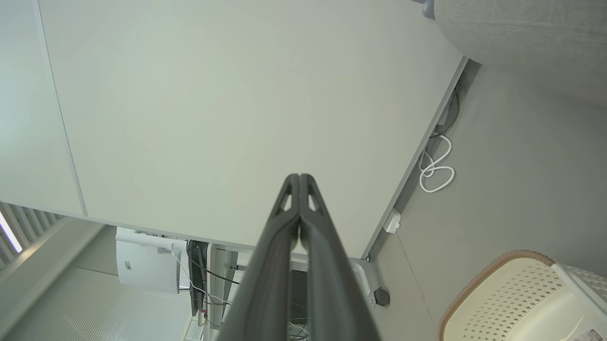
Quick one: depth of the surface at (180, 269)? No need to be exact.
Roughly 51 in.
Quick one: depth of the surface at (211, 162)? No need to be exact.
Roughly 31 in.
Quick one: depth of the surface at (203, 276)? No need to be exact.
Roughly 50 in.
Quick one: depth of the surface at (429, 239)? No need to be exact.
Roughly 30 in.
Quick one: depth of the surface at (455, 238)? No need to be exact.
Roughly 26 in.
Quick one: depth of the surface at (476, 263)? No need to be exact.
Roughly 22 in.
